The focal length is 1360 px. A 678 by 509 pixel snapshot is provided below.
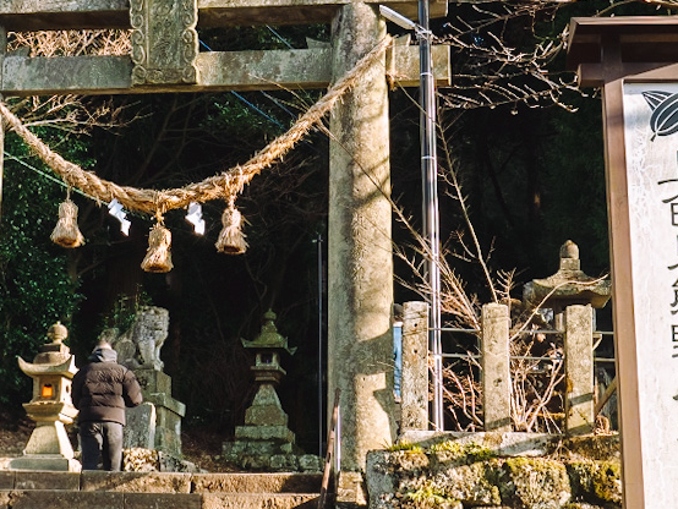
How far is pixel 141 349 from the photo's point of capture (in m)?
17.4

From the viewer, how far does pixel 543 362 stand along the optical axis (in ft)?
37.7

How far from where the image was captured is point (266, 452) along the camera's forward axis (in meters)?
17.8

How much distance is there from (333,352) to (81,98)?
10021mm

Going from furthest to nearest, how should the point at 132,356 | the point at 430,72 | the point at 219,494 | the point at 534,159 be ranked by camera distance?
the point at 534,159
the point at 132,356
the point at 430,72
the point at 219,494

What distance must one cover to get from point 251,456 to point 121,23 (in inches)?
304

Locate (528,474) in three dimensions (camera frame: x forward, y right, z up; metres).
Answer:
(7.44, 1.03, -1.20)

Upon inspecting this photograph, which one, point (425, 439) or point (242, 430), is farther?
point (242, 430)

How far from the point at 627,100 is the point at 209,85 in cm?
582

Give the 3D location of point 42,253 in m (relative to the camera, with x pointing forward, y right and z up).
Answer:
(19.11, -4.19, 0.01)

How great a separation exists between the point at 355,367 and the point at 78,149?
9.07 metres

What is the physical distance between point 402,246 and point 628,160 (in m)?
12.0

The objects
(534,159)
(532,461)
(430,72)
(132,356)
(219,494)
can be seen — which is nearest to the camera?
(532,461)

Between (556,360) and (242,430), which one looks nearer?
(556,360)

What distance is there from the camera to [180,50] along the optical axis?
1118 centimetres

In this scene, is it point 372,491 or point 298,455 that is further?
point 298,455

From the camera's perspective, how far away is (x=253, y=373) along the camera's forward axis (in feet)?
66.2

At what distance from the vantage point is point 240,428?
18.1 m

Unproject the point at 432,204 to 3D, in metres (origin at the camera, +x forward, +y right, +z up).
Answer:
(10.45, 0.72, 0.38)

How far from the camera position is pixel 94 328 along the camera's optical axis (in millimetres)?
21247

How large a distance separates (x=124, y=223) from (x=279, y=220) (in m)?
10.3

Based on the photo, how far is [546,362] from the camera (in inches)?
450

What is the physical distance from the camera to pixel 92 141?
20734mm
